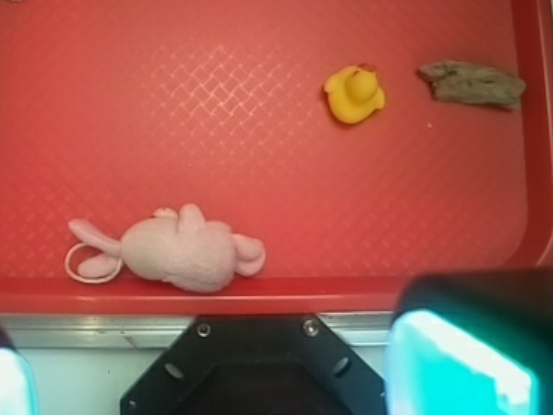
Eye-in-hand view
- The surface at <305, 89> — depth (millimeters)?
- 299 millimeters
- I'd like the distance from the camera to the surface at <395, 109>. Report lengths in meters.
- 0.307 meters
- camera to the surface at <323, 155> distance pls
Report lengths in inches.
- 11.8 inches
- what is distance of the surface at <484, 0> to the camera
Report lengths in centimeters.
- 31.8 centimeters
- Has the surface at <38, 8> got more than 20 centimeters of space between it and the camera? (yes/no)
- yes
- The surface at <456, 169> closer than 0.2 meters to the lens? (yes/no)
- no
